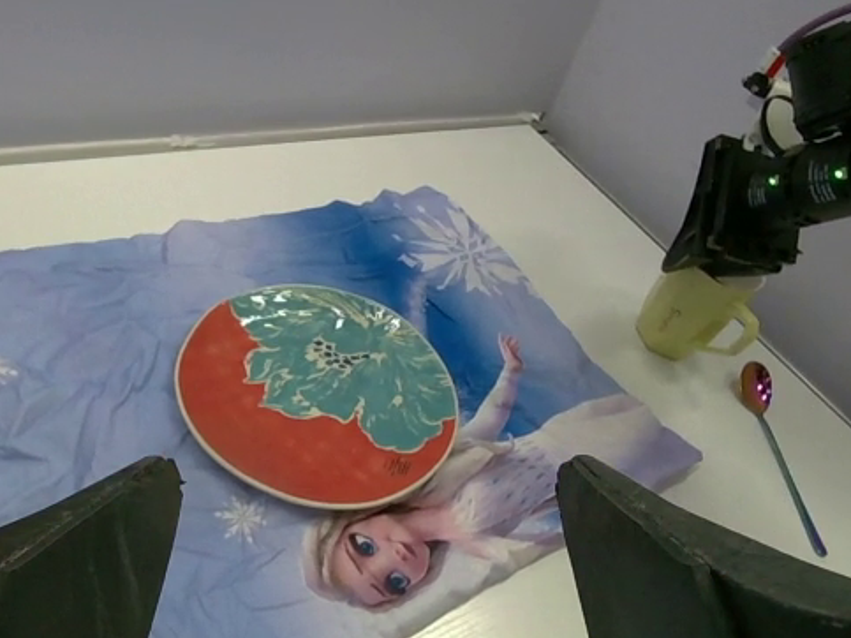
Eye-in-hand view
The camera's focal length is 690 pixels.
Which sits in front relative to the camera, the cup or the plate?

The plate

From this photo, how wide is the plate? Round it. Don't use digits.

Eight inches

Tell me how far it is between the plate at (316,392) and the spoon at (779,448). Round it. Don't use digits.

Eighteen inches

